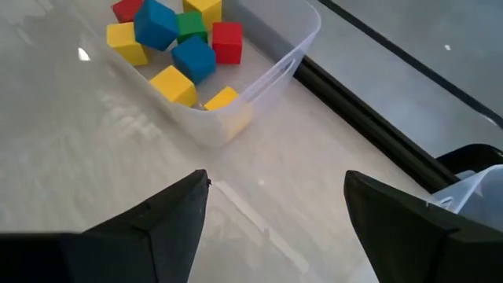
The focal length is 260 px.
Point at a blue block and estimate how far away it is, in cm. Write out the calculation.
Position in the image: (156, 23)
Opposite edges: (135, 14), (175, 38)
Apparent size = √((175 - 135)² + (38 - 14)²) = 47 px
True size ≈ 4.3 cm
Depth = focal length · true size / apparent size = 260 · 4.3 / 47 = 23.8 cm
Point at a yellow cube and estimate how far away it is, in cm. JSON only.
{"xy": [121, 40], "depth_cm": 24.0}
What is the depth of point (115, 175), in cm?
22.5
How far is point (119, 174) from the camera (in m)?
0.226
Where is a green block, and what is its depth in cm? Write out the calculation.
Position in the image: (191, 24)
Opposite edges: (179, 28), (205, 27)
Apparent size = √((205 - 179)² + (28 - 27)²) = 26 px
True size ≈ 2.5 cm
Depth = focal length · true size / apparent size = 260 · 2.5 / 26 = 25.0 cm
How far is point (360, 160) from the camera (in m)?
0.250
